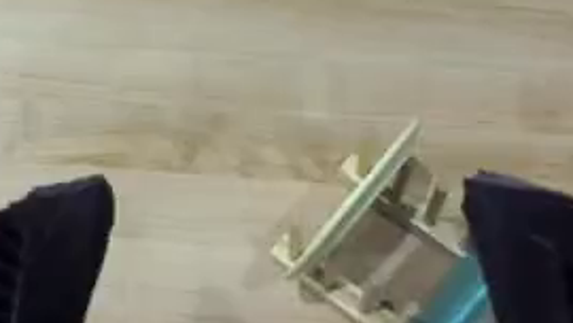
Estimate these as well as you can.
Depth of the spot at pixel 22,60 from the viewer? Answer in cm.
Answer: 53.7 cm
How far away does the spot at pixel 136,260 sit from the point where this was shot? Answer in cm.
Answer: 47.7 cm
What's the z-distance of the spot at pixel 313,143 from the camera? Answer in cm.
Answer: 50.9 cm
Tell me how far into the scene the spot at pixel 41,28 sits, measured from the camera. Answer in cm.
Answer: 54.8 cm
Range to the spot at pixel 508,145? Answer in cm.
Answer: 50.8 cm
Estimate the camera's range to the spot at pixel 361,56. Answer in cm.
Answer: 53.8 cm
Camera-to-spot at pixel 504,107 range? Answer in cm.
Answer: 52.0 cm
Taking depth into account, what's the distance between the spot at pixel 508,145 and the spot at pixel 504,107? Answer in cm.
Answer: 2.9 cm
